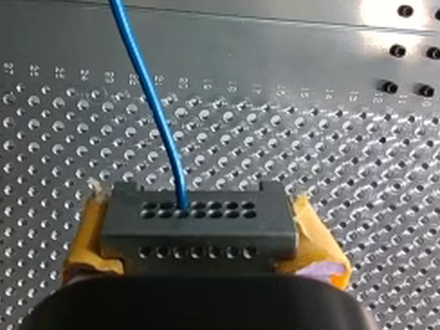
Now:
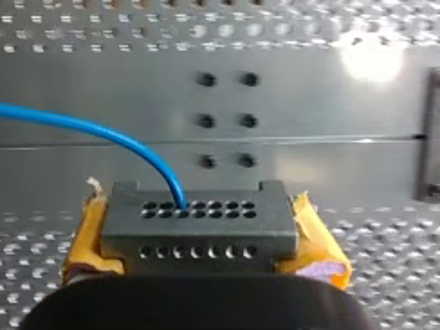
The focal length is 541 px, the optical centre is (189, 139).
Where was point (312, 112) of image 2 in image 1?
out of view
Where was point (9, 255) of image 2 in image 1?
[199, 119]
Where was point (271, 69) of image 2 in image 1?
out of view
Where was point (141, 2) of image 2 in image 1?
out of view
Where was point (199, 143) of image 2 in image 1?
[392, 32]
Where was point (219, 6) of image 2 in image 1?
out of view
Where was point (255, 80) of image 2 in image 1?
out of view
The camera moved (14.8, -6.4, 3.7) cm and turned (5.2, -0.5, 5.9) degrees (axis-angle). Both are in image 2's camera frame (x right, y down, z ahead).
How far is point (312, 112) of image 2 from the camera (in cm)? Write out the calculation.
Same point in image 1: out of view, so can't triangulate
Depth by eye ≈ 39.4 cm
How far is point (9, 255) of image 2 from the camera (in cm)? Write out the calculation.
Same point in image 1: (199, 119)
Lens distortion: small
Corrected for the turn = (199, 119) rotated by (-5.2, 0.5, -5.9) degrees = (204, 167)
Parallax in x = 204 − 9 = 195 px
Pixels from centre = 204 − 189 = 15 px
Depth = (focal length × move right − pixels from centre × move ahead) / parallax = (541 × 14.8 − 15 × 3.7) / 195 = (8006.8 − 55.5) / 195 = 7951.3 / 195 = 40.8 cm
